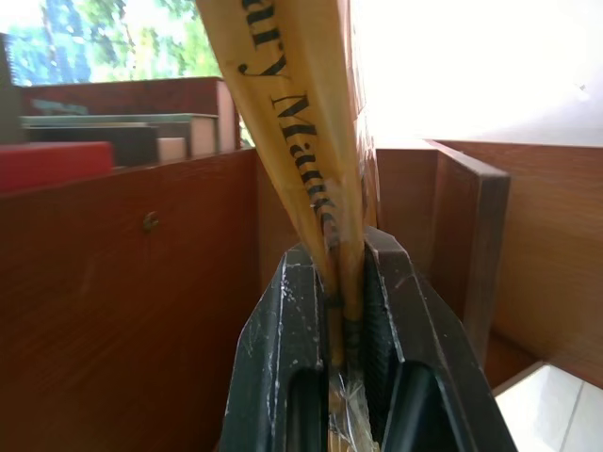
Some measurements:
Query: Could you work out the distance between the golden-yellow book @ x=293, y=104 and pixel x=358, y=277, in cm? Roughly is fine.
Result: 3
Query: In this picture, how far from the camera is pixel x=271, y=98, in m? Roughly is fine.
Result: 0.06
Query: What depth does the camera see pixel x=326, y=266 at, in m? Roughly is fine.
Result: 0.07
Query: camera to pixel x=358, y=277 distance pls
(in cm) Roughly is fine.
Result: 7
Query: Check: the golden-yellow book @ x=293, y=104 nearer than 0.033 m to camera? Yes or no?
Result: no
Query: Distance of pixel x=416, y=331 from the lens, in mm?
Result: 60
